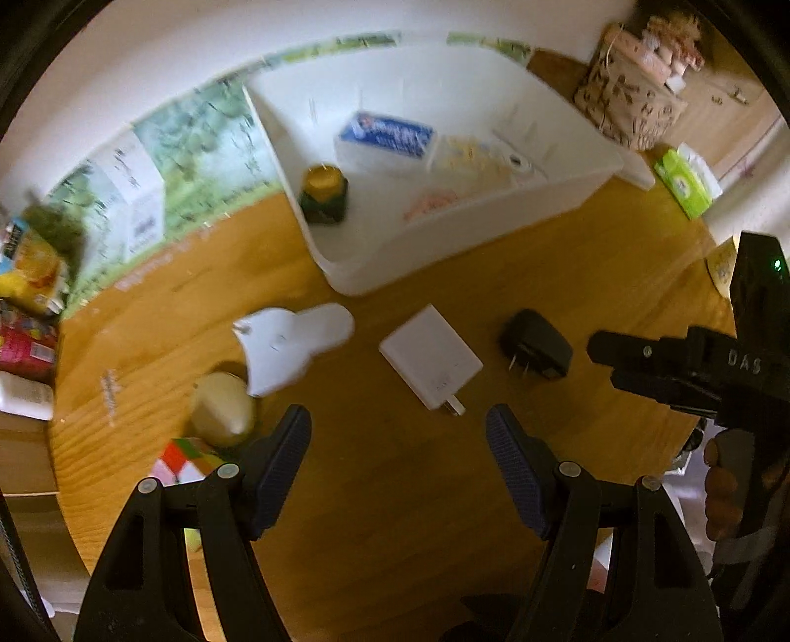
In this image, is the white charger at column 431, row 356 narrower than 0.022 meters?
no

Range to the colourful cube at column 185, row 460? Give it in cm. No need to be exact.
13

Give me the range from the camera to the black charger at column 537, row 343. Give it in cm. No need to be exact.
20

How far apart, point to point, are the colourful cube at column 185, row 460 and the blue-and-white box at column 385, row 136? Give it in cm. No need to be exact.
29

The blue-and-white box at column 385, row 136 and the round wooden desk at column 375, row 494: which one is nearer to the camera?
round wooden desk

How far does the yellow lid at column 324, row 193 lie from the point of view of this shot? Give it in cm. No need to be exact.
21

